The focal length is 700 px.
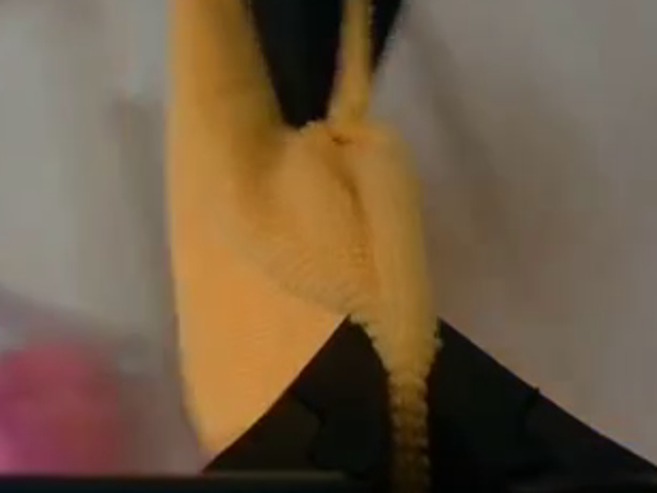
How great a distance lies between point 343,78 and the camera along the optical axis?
0.130 metres

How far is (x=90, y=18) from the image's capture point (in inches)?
13.92

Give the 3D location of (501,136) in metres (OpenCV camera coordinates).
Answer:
(0.069, -0.044, 0.273)

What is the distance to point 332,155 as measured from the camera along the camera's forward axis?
13.2cm

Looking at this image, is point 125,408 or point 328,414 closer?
point 328,414

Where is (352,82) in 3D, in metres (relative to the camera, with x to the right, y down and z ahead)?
(0.004, -0.031, 0.129)

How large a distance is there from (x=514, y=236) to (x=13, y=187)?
9.52 inches

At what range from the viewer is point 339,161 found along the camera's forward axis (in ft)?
0.431

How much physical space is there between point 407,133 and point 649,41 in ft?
0.328

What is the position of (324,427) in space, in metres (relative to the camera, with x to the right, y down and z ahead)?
(0.000, 0.017, 0.067)

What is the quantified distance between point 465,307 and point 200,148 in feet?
0.480

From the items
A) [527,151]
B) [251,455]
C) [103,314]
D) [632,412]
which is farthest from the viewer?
[103,314]

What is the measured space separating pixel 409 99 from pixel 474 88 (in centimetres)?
2.7

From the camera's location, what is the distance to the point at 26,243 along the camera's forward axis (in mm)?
333

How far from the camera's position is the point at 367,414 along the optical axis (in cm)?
7.0

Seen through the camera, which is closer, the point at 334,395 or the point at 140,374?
the point at 334,395

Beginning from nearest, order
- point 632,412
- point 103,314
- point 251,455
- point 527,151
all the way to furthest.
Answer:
point 251,455 < point 632,412 < point 527,151 < point 103,314

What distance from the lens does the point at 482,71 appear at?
281mm

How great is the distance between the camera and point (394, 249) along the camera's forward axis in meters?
0.107

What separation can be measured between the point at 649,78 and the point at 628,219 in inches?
2.23

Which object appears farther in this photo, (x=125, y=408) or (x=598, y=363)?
(x=125, y=408)

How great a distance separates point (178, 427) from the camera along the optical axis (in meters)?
0.286

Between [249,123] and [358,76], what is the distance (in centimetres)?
2.7
